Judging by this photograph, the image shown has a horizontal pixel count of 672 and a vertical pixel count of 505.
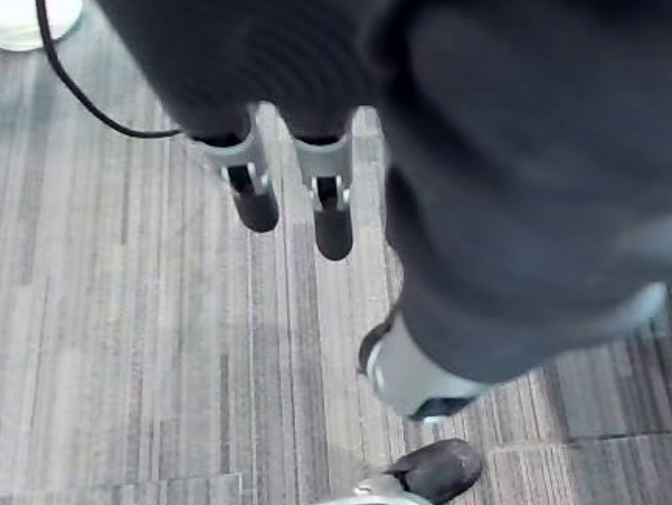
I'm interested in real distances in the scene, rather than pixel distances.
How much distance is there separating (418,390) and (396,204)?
5.3 centimetres

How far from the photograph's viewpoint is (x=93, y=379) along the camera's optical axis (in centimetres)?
56.9

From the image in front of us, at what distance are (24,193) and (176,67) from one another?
70.1 centimetres

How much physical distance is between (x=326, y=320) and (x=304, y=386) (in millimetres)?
86

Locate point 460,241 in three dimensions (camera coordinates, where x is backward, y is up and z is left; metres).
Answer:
(-0.062, 0.001, -0.017)

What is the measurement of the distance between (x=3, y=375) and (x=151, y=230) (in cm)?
23.8

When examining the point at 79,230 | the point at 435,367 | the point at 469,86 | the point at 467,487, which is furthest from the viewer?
the point at 79,230

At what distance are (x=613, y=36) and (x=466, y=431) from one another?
55.4 centimetres

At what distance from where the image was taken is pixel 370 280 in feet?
2.02

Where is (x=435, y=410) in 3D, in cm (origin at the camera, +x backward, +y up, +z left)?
(-11.4, -4.0, -2.6)

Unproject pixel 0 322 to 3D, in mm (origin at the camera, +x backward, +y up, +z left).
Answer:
(-602, -88, 403)

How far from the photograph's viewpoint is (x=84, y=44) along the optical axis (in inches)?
30.93

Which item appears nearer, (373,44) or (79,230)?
(373,44)

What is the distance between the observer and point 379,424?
1.755ft

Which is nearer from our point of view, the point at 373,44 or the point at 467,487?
the point at 373,44

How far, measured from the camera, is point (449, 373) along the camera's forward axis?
0.298ft

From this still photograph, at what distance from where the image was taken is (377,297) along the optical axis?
1.984 feet

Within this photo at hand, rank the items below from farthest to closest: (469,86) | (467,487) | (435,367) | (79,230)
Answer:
1. (79,230)
2. (467,487)
3. (435,367)
4. (469,86)

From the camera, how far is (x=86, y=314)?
1.983 feet

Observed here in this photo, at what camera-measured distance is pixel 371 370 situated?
11.9 centimetres

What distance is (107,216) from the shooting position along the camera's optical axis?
2.175 feet

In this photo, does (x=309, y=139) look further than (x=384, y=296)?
No

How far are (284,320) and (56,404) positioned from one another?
0.28 metres
